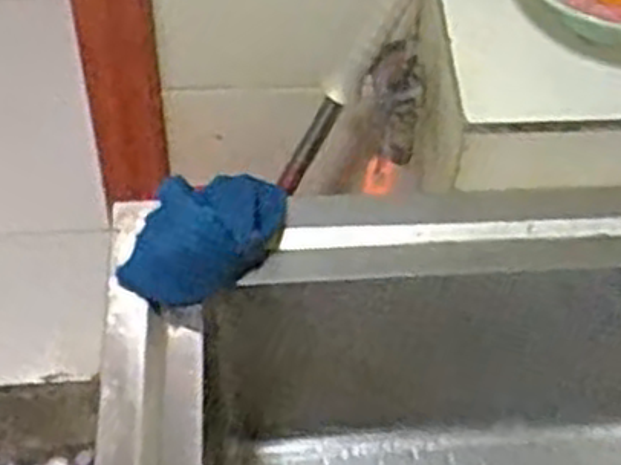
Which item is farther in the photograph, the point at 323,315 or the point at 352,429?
the point at 352,429

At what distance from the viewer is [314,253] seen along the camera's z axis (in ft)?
2.668

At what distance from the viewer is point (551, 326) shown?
0.867m

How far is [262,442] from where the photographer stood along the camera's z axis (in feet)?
3.186

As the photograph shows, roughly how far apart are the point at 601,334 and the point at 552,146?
0.584 feet

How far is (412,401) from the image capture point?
93.1 centimetres

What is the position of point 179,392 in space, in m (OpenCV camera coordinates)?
(-0.087, 0.106, 0.732)

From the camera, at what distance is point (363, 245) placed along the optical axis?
823 millimetres

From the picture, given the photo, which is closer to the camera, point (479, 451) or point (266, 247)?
point (266, 247)

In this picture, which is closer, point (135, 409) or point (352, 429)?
point (135, 409)

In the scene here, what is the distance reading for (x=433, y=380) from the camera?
912 mm

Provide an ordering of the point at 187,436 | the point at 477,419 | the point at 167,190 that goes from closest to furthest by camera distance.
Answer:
the point at 187,436
the point at 167,190
the point at 477,419

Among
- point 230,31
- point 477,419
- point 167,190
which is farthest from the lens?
point 230,31

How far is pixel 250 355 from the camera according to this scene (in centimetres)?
84.0

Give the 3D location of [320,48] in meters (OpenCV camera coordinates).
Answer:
(0.009, -0.177, 1.022)

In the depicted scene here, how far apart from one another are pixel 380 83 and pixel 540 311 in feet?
0.922

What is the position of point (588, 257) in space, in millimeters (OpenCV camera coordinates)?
(216, 20, 828)

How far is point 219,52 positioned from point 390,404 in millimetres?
392

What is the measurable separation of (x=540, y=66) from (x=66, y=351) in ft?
3.158

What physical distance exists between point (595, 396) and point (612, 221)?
0.193 m

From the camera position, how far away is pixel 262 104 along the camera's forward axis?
3.614ft

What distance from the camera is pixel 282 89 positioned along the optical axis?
1082 mm

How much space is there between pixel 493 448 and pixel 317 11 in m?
0.432
